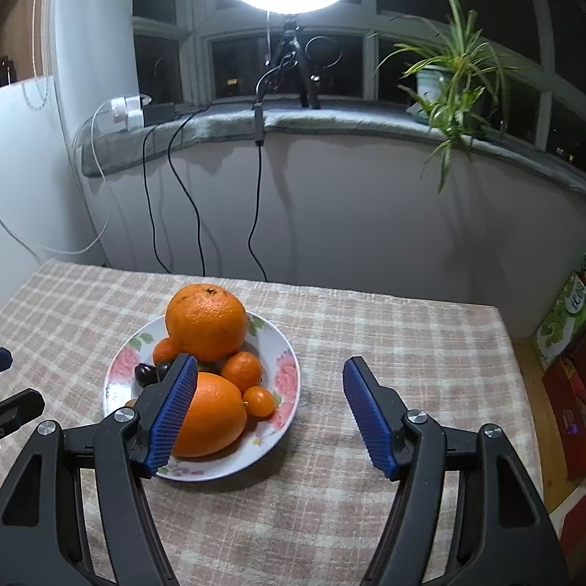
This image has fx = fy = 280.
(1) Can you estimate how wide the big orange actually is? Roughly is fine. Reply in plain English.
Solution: That'd be about 7cm.
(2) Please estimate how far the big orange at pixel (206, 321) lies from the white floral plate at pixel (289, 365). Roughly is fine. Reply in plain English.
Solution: Roughly 8cm.
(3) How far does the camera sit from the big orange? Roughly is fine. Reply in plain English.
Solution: The camera is 22cm from the big orange.
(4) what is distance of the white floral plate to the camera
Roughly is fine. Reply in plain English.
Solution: Close to 23cm.
